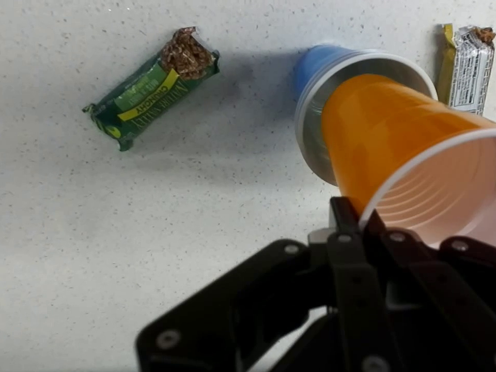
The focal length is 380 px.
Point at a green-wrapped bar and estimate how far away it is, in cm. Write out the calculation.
Location: (149, 95)
Edges: (103, 131), (203, 45)
Span in the image = sqrt((203 - 103)**2 + (131 - 45)**2) = 132 px
Physical span ~ 11.9 cm
Distance from the camera = focal length * physical span / span in the image = 380 * 11.9 / 132 = 34.3 cm
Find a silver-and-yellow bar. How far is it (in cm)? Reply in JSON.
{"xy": [468, 75], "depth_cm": 34.2}
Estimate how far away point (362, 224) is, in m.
0.145
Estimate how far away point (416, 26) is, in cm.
34.0
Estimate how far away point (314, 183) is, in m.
0.414
